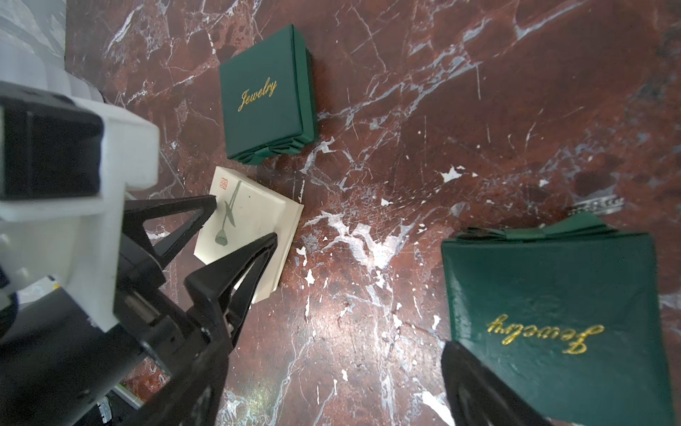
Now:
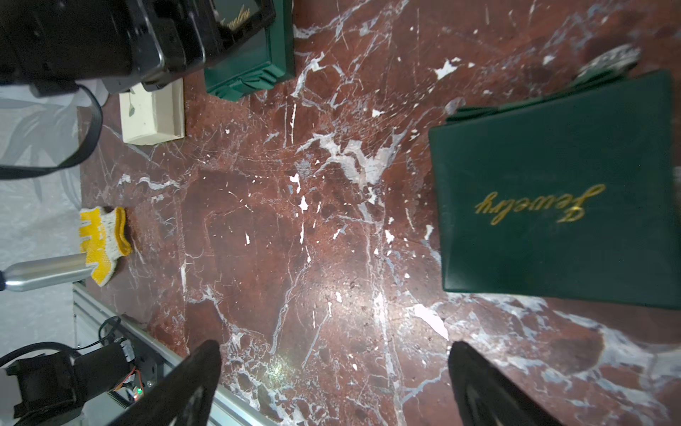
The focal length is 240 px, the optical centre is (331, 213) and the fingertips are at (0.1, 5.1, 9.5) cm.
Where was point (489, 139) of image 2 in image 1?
[499, 266]
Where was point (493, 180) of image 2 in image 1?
[503, 304]
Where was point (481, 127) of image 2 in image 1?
[492, 254]
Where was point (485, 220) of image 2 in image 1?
[497, 338]
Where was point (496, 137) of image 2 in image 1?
[505, 265]
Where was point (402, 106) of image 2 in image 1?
[410, 200]
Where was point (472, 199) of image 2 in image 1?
[484, 317]
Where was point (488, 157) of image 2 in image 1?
[499, 282]
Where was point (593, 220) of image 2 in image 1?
[594, 356]
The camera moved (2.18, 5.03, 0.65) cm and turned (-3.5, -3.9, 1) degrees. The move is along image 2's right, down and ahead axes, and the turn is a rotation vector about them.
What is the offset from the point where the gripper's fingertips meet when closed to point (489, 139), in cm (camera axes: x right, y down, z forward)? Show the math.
Match in image 1: (499, 266)
Lens distortion: small
Without the rotation = (499, 266) rotated by (3.5, 3.9, -1) degrees = (523, 250)
Disparity in y = 250 − 139 = 111 px
Pixels from centre = 250 − 213 = 37 px
Depth = (focal length × move down − pixels from centre × move ahead) ÷ disparity = (240 × 5.03 − 37 × 0.65) ÷ 111 = (1207.2 − 24.05) ÷ 111 = 1183.15 ÷ 111 = 10.7 cm
Right of the camera ≈ 7.0 cm
Down from the camera ≈ -3.1 cm
Offset = (right, down, depth) − fingertips = (7.0, -3.1, 10.7) − (0.1, 5.1, 9.5) = (6.9, -8.2, 1.2) cm
Between the fingers? no
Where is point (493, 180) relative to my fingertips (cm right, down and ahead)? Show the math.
Match in image 1: (503, 304)
Lens distortion: small, but non-square pixels can throw off triangulation
Estimated depth ≈ 11.6 cm
Right of the camera = (x − centre x) × depth ÷ focal length = (493 − 331) × 11.6 ÷ 240 = 7.8 cm
Down from the camera = (y − centre y) × depth ÷ focal length = (180 − 213) × 11.6 ÷ 240 = -1.6 cm
Offset = (right, down, depth) − fingertips = (7.8, -1.6, 11.6) − (0.1, 5.1, 9.5) = (7.7, -6.7, 2.1) cm
Between the fingers? no
